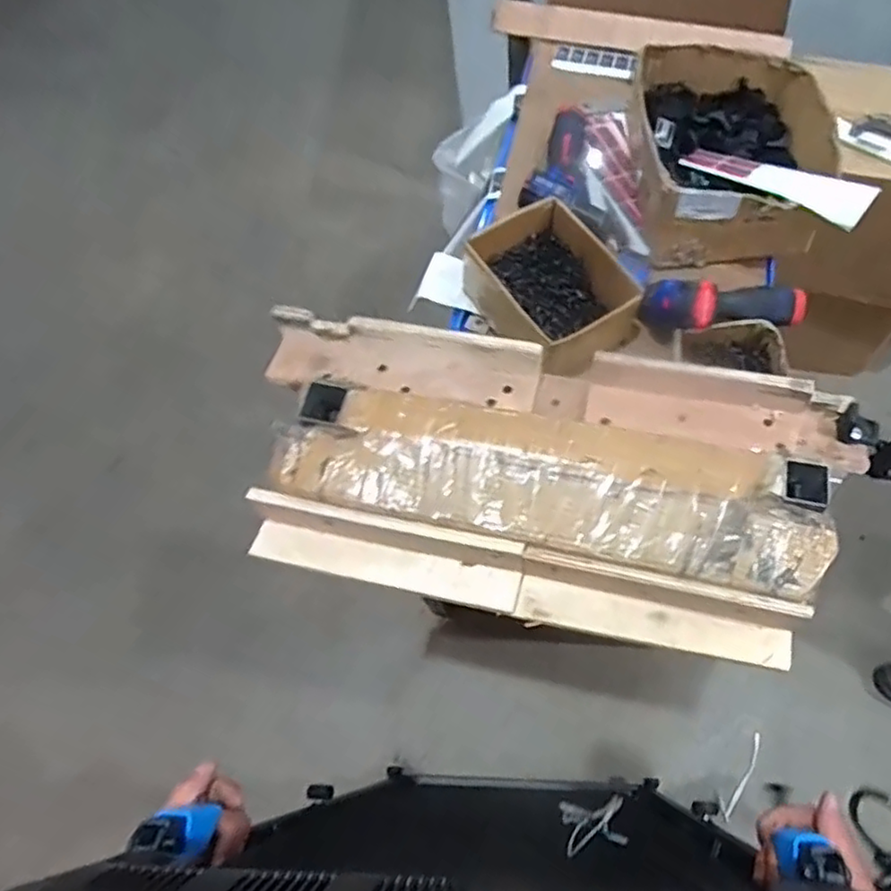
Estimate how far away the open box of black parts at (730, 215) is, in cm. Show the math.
Opposite edges: (697, 44), (697, 268)
Physical size ≈ 32.8 cm
Apparent size = 268 - 44 = 224 px
Focal length ≈ 650 px
Depth = focal length · physical size / apparent size = 650 · 32.8 / 224 = 95.2 cm
